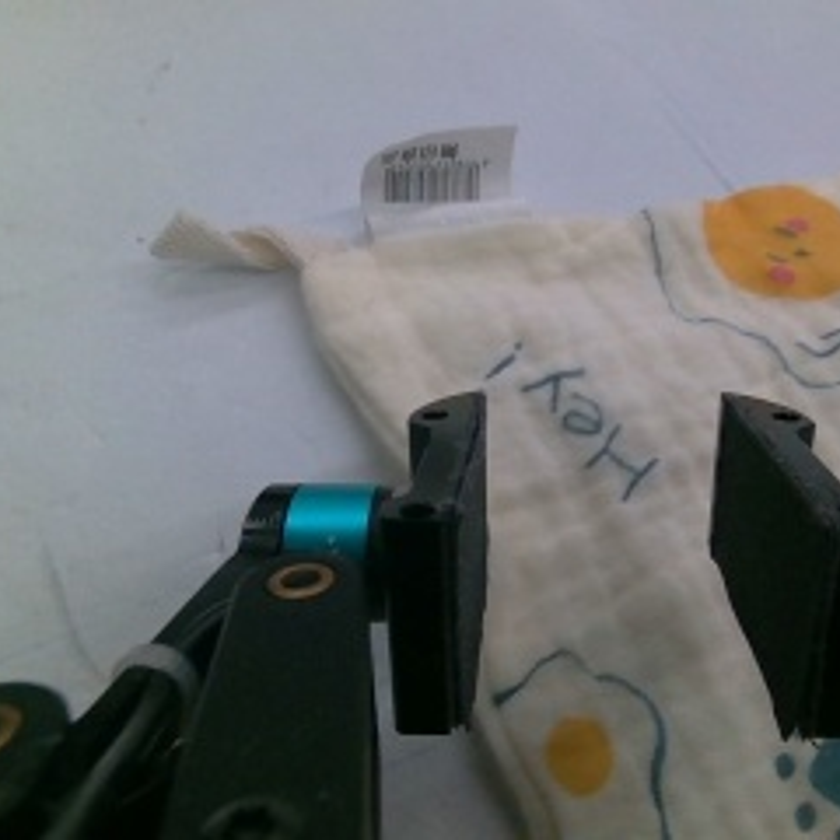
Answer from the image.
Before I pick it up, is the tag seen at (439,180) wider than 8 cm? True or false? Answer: false
